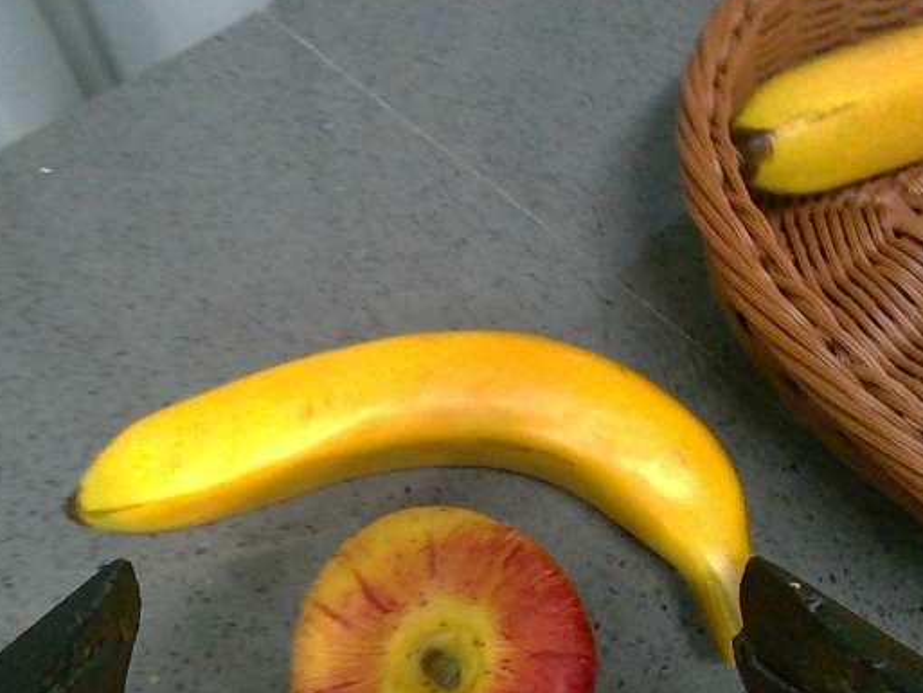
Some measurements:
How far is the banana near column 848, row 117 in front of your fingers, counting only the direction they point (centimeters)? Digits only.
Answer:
15.1
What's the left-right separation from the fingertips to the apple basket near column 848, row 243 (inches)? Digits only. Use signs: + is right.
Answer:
6.1
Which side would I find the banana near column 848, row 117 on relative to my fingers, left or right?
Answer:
right
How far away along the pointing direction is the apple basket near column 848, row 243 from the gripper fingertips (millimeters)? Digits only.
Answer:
158
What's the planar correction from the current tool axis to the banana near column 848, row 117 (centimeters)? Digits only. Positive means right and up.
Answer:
13.7, 4.2
